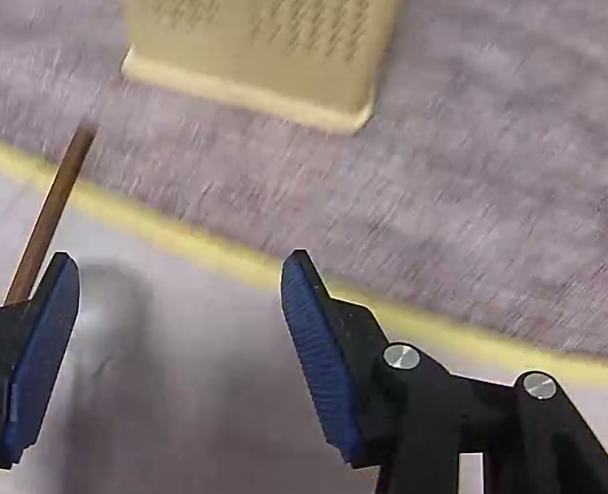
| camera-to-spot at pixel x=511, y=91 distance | 28.0 cm |
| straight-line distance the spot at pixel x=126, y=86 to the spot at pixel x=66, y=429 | 17.2 cm |
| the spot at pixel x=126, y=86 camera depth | 23.2 cm |
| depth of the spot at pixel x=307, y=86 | 22.3 cm |
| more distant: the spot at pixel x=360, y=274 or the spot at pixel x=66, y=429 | the spot at pixel x=360, y=274 |
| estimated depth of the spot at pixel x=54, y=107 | 21.6 cm |
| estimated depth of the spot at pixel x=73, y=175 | 19.5 cm |
